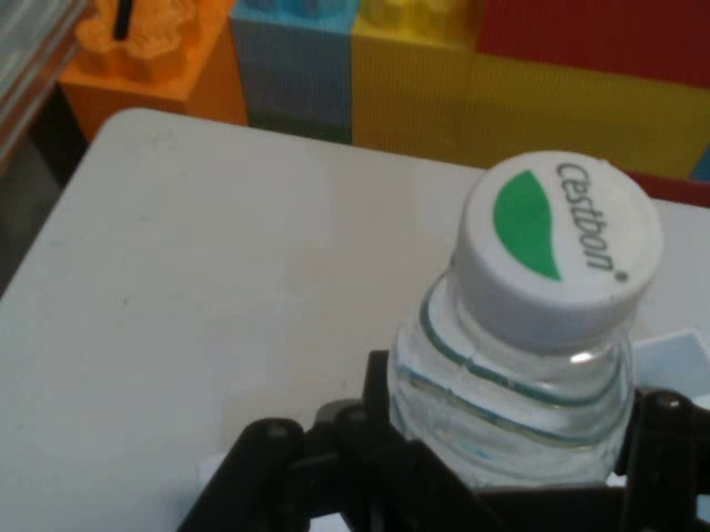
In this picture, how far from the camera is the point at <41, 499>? 42.7 centimetres
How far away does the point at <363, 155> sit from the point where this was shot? 57.8 centimetres
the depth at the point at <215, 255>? 52.3 centimetres
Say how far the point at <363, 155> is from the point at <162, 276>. 19.6 centimetres
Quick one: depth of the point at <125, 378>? 47.0 centimetres
